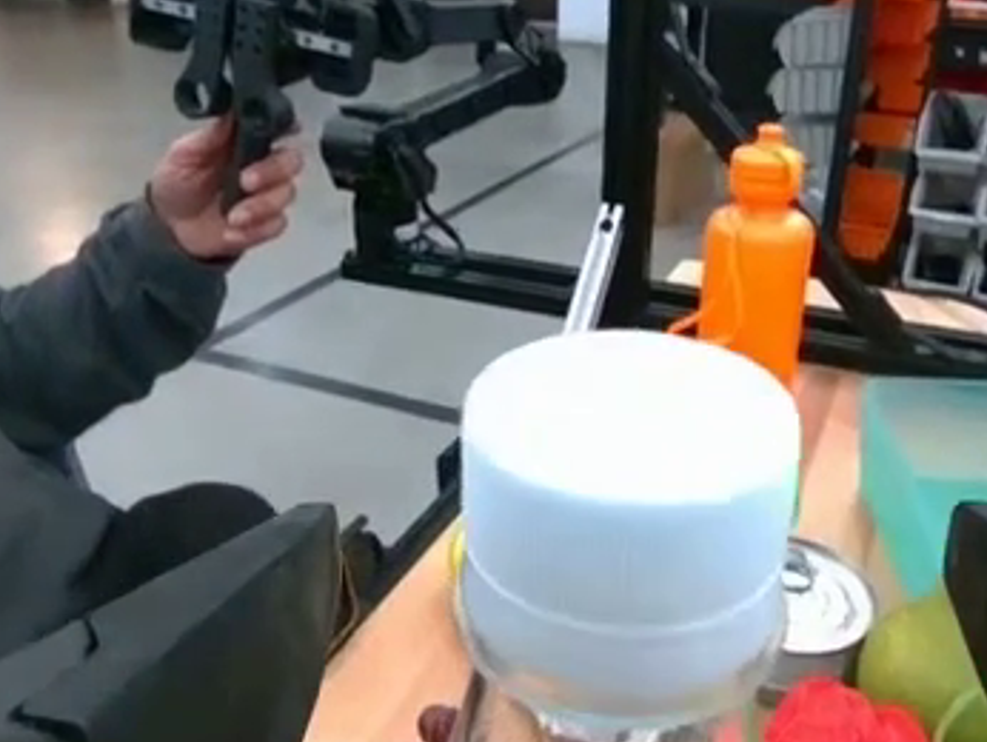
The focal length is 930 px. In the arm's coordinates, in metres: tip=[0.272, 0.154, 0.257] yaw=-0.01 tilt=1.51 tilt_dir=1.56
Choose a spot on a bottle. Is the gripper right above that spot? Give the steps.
Bottle: at (617, 577)
Going straight down, the gripper lands at: (641, 539)
Error right in the image ≈ -0.005 m
Error up in the image ≈ -0.027 m
Image right, in the arm's axes = (cos(yaw), sin(yaw)) = (cos(-0.01), sin(-0.01)) = (1.000, -0.010)
Image up, in the arm's axes = (-sin(yaw), cos(yaw)) = (0.010, 1.000)
Move = error right × image right + error up × image up = -0.005 × (1.000, -0.010) + (-0.027) × (0.010, 1.000) = (-0.005, -0.027) m
New position = tip + move = (0.272, 0.154) + (-0.005, -0.027) = (0.267, 0.127) m
Distance to move = √((-0.005)² + (-0.027)²) = 0.027 m
Lined up (within 0.02 m)? 0.027 ≥ 0.02, so no
